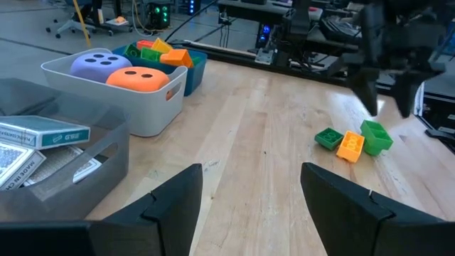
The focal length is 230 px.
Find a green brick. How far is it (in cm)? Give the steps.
Location: (329, 138)
Edge pixels: (320, 133), (338, 144)
Size in pixels = sqrt((338 - 320)^2 + (144 - 133)^2) = 21 px
Actual size: about 3.6 cm
Depth = focal length * actual size / size in pixels = 230 * 3.6 / 21 = 39.4 cm
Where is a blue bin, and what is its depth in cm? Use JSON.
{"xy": [195, 75], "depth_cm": 50.0}
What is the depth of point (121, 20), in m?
2.791
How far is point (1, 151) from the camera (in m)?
0.237
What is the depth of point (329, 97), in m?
0.615
